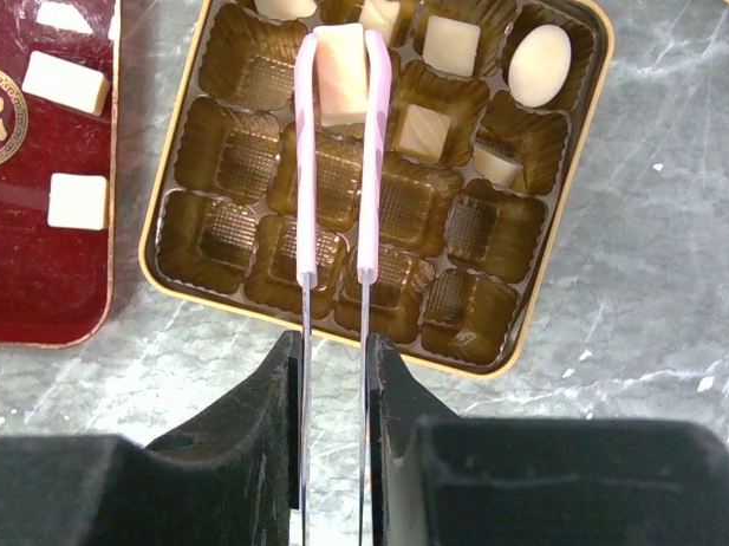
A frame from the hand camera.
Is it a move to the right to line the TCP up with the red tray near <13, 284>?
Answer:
no
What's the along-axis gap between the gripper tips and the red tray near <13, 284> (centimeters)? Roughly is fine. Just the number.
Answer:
10
